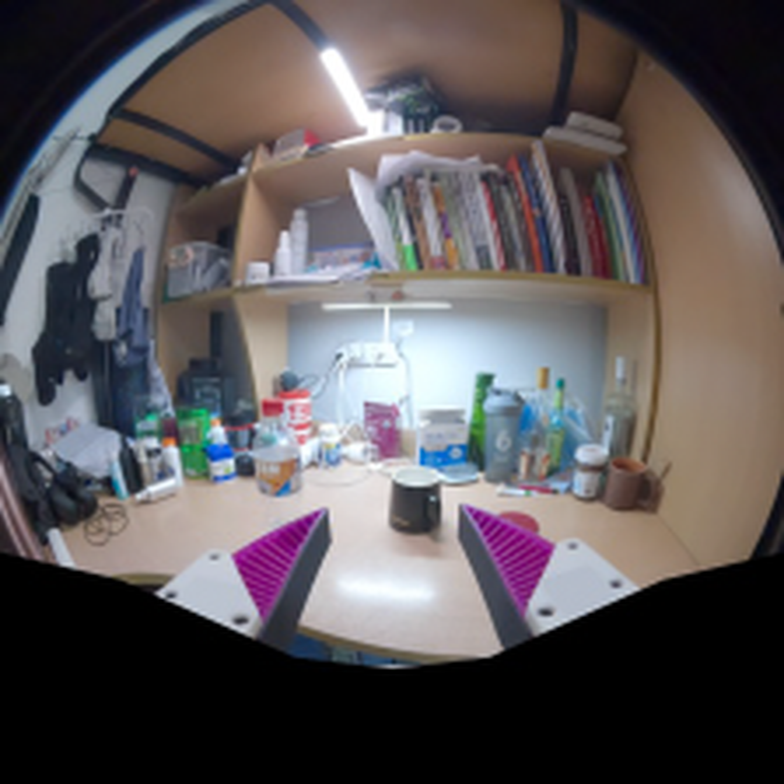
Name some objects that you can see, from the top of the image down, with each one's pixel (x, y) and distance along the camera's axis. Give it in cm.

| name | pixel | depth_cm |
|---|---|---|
| book | [540, 166] | 47.6 |
| book | [568, 183] | 50.3 |
| book | [530, 183] | 51.8 |
| book | [411, 194] | 59.6 |
| book | [432, 229] | 59.3 |
| book | [481, 232] | 59.3 |
| gray shaker bottle | [502, 407] | 66.1 |
| clear glass bottle | [621, 418] | 57.9 |
| pink packet | [379, 421] | 84.3 |
| green glass bottle | [477, 428] | 78.2 |
| green glass bottle | [554, 428] | 67.7 |
| blue glue bottle | [218, 453] | 64.0 |
| white plastic jar | [589, 470] | 54.8 |
| brown mug | [631, 484] | 47.1 |
| black mug | [414, 505] | 48.9 |

